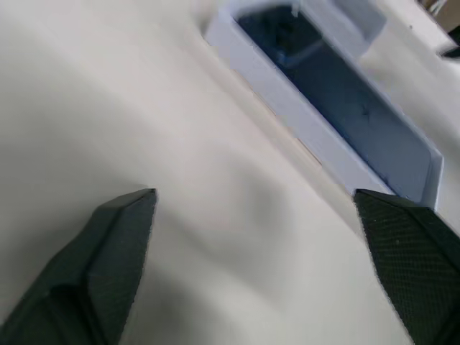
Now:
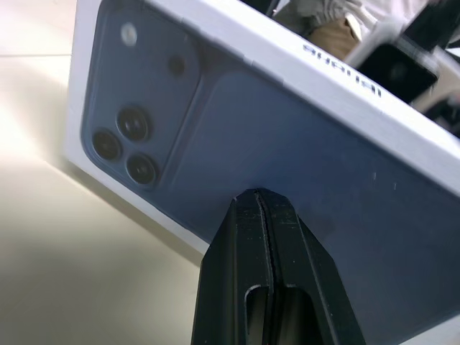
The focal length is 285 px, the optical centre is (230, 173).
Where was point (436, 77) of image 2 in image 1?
out of view
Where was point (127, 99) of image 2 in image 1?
out of view
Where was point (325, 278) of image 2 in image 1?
on the gripper
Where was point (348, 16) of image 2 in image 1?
out of view
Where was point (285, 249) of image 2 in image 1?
on the gripper
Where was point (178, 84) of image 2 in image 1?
out of view
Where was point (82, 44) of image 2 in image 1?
out of view
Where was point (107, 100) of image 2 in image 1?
out of view
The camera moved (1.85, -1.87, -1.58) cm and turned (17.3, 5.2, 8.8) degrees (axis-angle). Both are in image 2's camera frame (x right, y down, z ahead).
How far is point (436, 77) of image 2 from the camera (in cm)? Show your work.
Same point in image 1: out of view, so can't triangulate
Estimated depth: about 15.8 cm
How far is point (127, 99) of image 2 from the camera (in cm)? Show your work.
Same point in image 1: out of view, so can't triangulate
Estimated depth: about 10.9 cm
